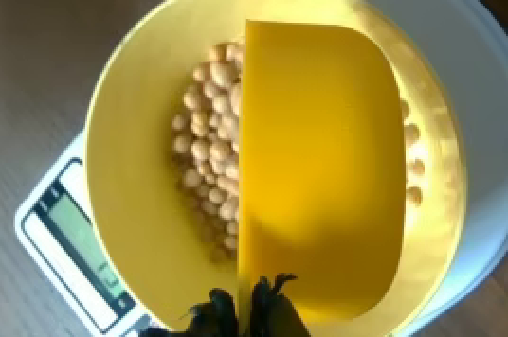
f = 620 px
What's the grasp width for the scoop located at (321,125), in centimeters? about 3.2 cm
